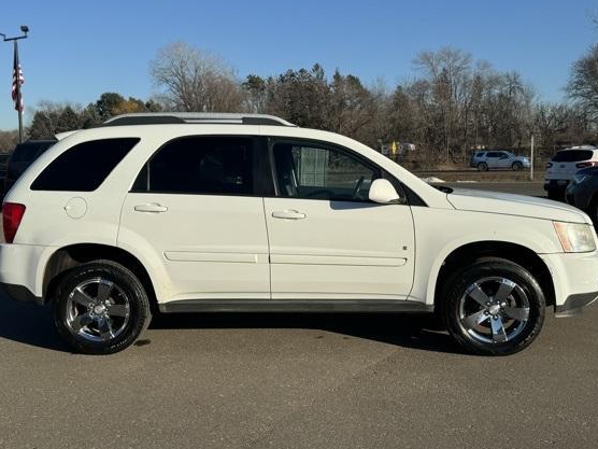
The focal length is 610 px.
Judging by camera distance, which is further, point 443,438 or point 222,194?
point 222,194

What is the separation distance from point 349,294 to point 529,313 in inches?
54.3

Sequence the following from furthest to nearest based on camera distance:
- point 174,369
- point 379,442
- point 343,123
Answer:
point 343,123 > point 174,369 > point 379,442

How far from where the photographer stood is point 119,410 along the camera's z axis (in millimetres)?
3830

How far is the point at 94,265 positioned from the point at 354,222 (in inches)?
80.8

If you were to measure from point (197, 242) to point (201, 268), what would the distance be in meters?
0.21

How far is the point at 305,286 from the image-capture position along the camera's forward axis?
472 centimetres

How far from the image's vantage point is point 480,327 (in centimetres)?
468

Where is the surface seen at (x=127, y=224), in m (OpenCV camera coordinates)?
(-1.32, 0.00, 4.70)

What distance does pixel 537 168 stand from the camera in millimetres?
46235

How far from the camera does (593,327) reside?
5.37 m

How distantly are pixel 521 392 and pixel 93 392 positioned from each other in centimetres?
287

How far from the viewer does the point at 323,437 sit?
3436 millimetres

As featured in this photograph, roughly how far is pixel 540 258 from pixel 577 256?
28 cm

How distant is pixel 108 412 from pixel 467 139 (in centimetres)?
6663

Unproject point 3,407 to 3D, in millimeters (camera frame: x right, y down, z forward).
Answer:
(-1891, 1171, 3906)

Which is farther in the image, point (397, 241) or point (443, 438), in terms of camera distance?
point (397, 241)

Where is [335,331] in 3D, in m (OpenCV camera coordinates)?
(0.32, 0.95, 5.38)

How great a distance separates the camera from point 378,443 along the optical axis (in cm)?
337

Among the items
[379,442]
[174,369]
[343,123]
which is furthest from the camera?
[343,123]

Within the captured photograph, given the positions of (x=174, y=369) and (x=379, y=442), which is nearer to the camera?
(x=379, y=442)

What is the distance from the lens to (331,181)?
4.88m

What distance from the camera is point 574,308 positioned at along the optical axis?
15.3 feet
